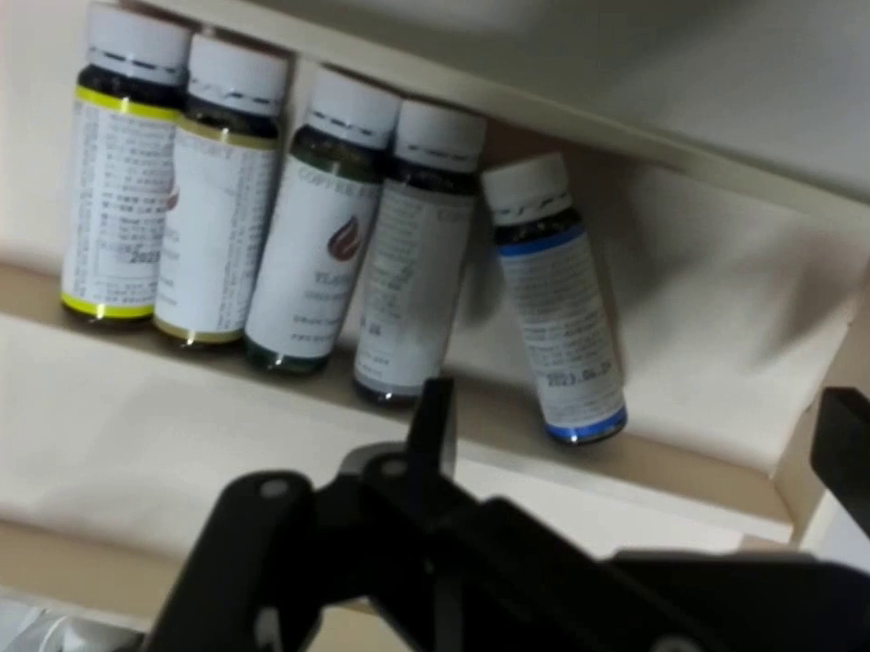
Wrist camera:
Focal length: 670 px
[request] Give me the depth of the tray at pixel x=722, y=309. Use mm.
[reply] Somewhere near 194 mm.
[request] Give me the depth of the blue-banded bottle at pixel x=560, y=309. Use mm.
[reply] Somewhere near 172 mm.
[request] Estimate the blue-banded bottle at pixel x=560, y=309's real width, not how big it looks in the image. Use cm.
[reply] That'd be about 2.5 cm.
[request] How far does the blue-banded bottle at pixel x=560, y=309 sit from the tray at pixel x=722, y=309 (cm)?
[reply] Approximately 5.3 cm.
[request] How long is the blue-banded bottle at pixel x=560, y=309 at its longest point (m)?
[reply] It comes to about 0.076 m.
